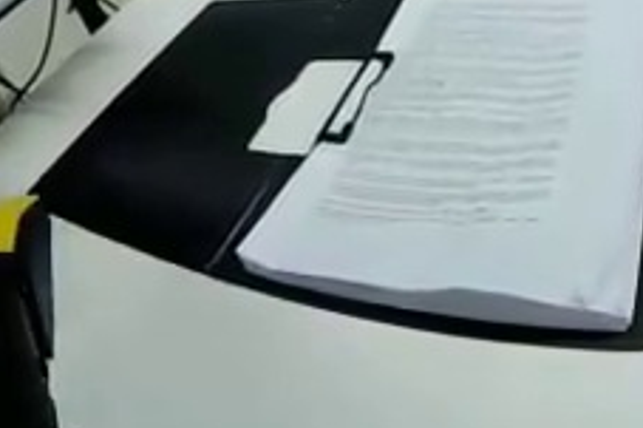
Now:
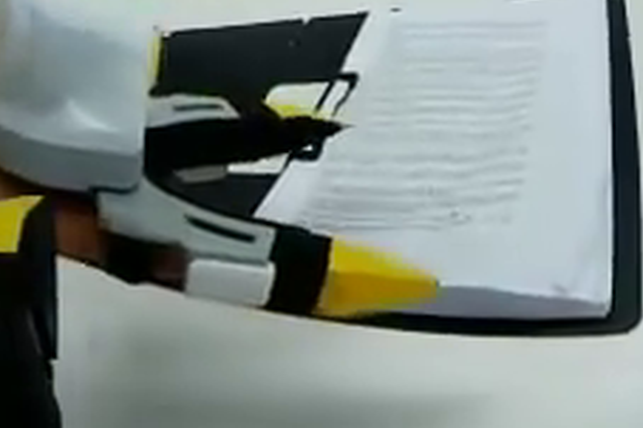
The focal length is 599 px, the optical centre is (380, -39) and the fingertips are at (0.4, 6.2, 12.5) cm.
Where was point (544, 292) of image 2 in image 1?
[564, 302]
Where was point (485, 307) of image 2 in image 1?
[503, 312]
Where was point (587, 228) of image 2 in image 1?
[616, 230]
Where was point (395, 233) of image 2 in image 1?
[418, 226]
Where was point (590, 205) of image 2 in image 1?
[621, 205]
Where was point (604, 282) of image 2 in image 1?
[627, 294]
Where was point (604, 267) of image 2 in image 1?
[629, 278]
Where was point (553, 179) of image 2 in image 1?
[586, 176]
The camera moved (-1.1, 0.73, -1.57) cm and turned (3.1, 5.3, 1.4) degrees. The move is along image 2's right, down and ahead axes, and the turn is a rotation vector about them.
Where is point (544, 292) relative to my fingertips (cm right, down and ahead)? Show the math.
Same point in image 1: (564, 302)
Lens distortion: too large to triangulate
Depth ~ 24.2 cm
Right of the camera ~ 7.7 cm
Down from the camera ~ 15.5 cm
From the fingertips = (right, down, depth) - fingertips = (7.7, 15.5, 24.2) - (0.4, 6.2, 12.5) = (7.3, 9.3, 11.7) cm
Would closing now pinch that exact spot? no
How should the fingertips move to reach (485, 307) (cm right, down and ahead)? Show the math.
Same point in image 1: (503, 312)
Lens distortion: large, but it has little effect on this depth
Without the rotation = (503, 312) rotated by (-3.1, -5.3, -1.4) degrees = (458, 349)
Disparity in y = 349 - 307 = 42 px
Pixels from centre = 349 - (-39) = 388 px
Depth = (focal length * move down - pixels from centre * move ahead) / disparity = (599 * 0.73 - 388 * (-1.57)) / 42 = (437.27 - (-609.16)) / 42 = 1046.43 / 42 = 24.9 cm
Right of the camera ~ 5.1 cm
Down from the camera ~ 16.5 cm
From the fingertips = (right, down, depth) - fingertips = (5.1, 16.5, 24.9) - (0.4, 6.2, 12.5) = (4.7, 10.3, 12.4) cm
Would closing now pinch that exact spot? no
